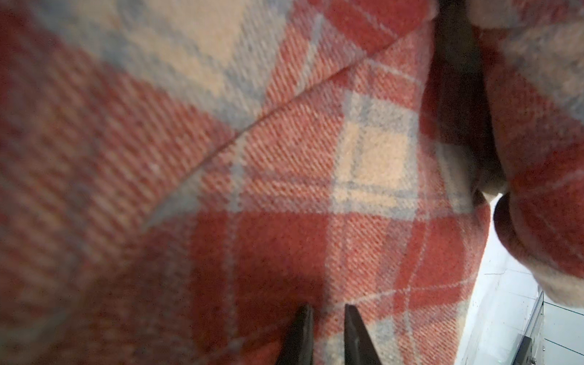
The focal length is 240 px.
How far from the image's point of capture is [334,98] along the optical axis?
0.081 meters

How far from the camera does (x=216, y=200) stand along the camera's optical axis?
6.9 centimetres

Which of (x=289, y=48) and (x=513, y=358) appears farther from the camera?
(x=513, y=358)

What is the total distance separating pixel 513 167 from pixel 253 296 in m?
0.121

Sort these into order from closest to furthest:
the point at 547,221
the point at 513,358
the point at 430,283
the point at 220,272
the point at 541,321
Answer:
the point at 220,272 < the point at 547,221 < the point at 430,283 < the point at 513,358 < the point at 541,321

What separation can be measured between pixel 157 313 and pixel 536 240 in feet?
0.501

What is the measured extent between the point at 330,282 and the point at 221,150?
6.1 cm

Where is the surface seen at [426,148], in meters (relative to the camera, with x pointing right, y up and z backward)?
(0.069, 0.017, -0.119)

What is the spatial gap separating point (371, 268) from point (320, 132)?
0.062 metres

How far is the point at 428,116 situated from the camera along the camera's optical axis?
0.118 meters

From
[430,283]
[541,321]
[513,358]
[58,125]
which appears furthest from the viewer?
[541,321]

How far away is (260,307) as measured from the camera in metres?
0.079

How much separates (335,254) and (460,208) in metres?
0.101

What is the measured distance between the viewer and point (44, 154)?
0.050 m

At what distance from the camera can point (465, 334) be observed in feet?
0.718

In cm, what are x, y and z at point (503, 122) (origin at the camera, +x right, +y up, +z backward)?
(9.2, 2.4, -9.6)

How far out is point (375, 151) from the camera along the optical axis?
97 mm

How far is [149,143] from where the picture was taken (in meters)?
0.058

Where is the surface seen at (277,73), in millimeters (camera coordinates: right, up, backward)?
(-4, 29, -69)

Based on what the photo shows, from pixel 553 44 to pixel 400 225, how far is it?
81 millimetres

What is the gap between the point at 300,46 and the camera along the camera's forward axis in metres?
0.070

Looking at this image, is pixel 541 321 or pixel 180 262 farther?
pixel 541 321

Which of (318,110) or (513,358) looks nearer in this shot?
(318,110)
